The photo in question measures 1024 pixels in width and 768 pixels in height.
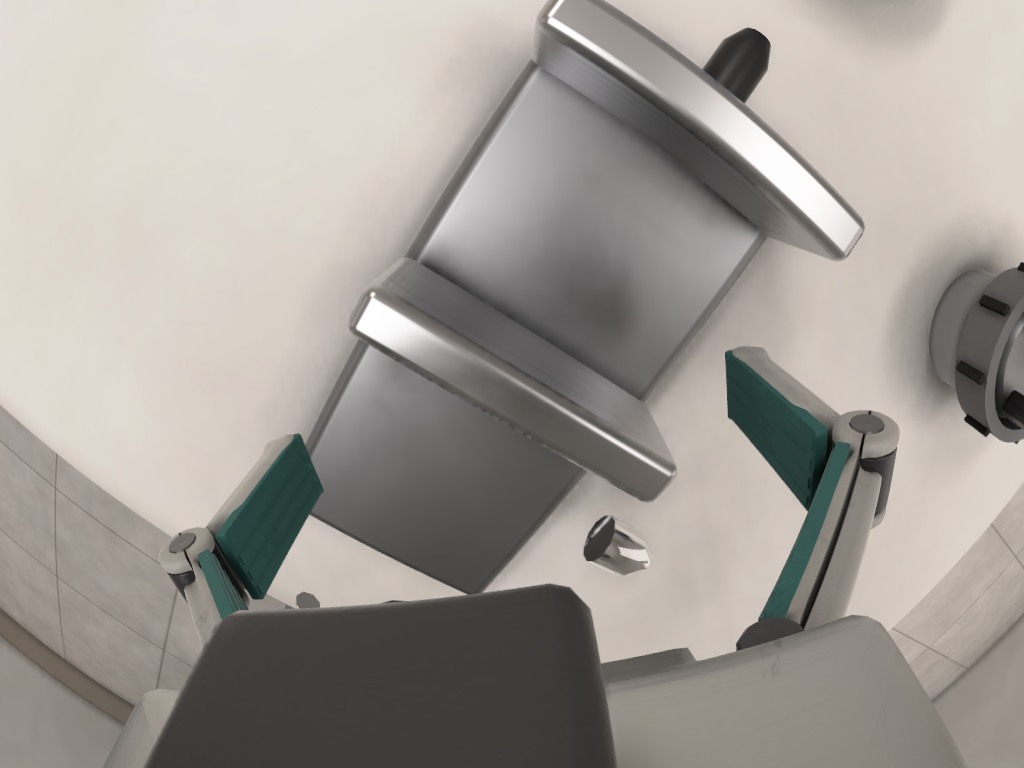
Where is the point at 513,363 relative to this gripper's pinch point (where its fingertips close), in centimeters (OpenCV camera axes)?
(0.0, -2.0, 0.2)

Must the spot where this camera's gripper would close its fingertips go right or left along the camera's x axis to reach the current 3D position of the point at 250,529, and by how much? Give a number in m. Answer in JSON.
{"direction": "left", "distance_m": 0.073}

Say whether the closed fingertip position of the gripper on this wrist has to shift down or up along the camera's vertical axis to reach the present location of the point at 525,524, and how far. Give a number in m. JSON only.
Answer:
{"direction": "down", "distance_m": 0.059}

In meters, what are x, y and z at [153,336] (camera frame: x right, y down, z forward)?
(-0.203, -0.027, 0.251)

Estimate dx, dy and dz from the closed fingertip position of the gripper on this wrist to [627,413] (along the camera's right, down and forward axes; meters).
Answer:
(0.045, -0.002, 0.033)

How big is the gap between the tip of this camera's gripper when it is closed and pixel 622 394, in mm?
71

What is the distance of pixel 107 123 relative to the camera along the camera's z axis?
7.98 inches

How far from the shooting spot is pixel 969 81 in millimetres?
185

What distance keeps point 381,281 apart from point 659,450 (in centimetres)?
11.5

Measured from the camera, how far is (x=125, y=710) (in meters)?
1.623

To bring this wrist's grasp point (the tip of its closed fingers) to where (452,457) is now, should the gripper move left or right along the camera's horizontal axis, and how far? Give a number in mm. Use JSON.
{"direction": "left", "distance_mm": 29}

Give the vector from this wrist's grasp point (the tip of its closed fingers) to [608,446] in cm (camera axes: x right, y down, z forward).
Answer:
(3.3, 0.8, 0.8)

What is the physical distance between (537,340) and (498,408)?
0.051 meters

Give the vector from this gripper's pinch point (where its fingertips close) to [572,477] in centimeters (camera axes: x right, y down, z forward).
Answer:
(3.0, 3.2, 8.4)

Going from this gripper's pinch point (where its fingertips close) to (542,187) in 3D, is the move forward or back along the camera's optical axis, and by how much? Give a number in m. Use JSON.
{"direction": "forward", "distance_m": 0.031}

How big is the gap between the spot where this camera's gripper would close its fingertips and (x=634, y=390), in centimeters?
8.7

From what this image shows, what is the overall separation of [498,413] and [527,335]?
0.049 meters

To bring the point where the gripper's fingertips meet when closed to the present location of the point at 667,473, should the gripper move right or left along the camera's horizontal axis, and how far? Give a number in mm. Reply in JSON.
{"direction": "right", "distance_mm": 57}

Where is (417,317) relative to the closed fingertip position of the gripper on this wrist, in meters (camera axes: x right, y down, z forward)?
(-0.030, -0.035, -0.008)

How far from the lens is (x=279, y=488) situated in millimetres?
152
